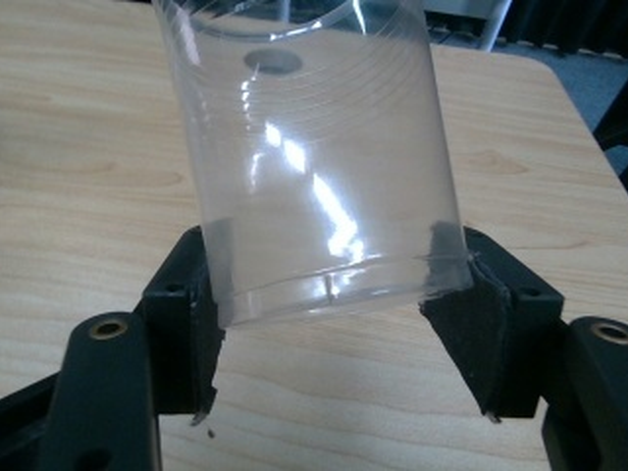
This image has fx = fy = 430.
Camera distance of the surface at <523, 434> (cm)? Roughly is fine.
Answer:
17
As seen in the photo, which lies farther from the camera: the surface at <289, 342> or the surface at <611, 71>?
Answer:
surface at <611, 71>
Depth of the surface at <106, 375> from the viewer (cm)? Roughly is fine.
Answer:
6
What distance is the surface at <521, 281> from the camera at (cm)? Roughly is fine.
Answer:
8
